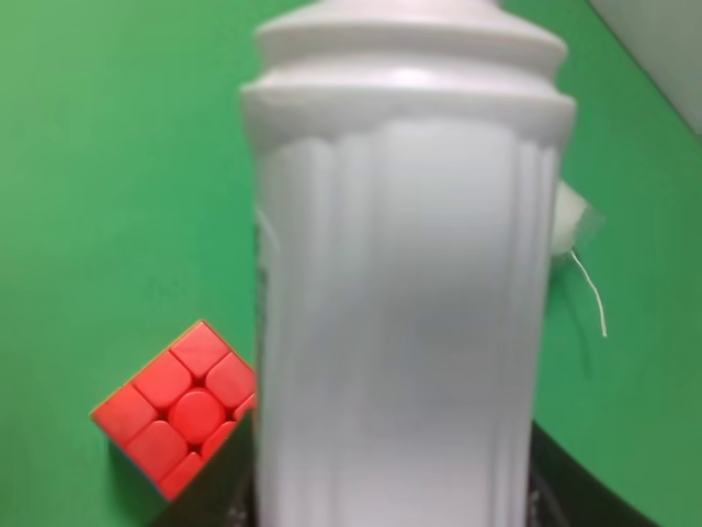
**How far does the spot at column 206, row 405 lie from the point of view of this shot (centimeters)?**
25.5 cm or so.

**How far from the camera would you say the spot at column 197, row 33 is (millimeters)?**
Roughly 388 mm from the viewpoint.

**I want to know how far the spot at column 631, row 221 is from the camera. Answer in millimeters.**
Its depth is about 433 mm.

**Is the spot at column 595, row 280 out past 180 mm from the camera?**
Yes

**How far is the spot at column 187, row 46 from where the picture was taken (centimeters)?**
That's 38.2 cm.

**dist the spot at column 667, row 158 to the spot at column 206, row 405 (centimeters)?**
Approximately 37.0 cm.

